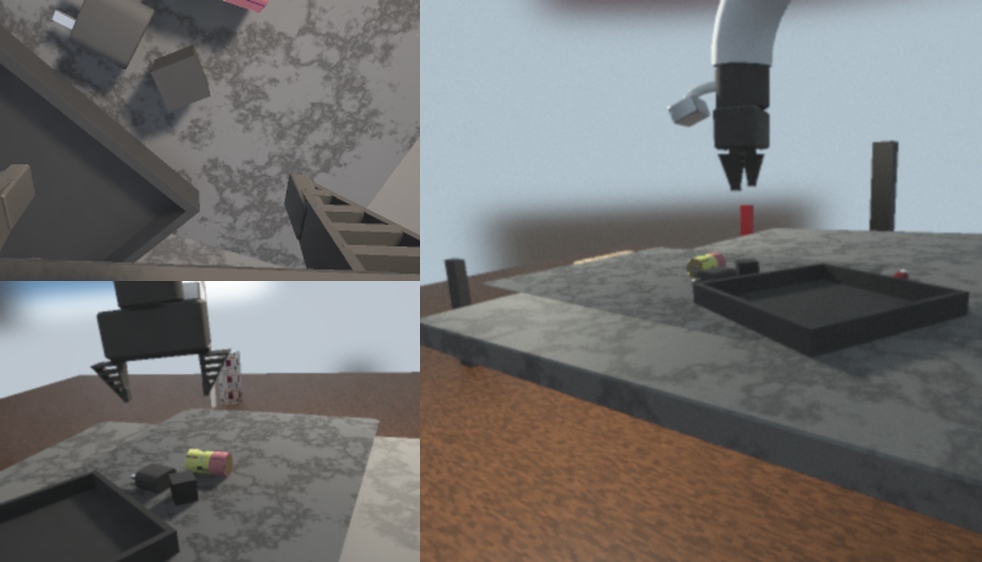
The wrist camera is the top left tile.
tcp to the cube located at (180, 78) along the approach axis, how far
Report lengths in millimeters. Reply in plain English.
Along the tool axis, the cube located at (180, 78) sits beyond the tool tip by 103mm.
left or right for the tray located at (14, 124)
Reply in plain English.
For alignment with the tray located at (14, 124), the direction of travel is left.
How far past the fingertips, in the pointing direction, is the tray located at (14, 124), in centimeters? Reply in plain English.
The gripper's remaining advance to be level with the tray located at (14, 124) is 12.6cm.
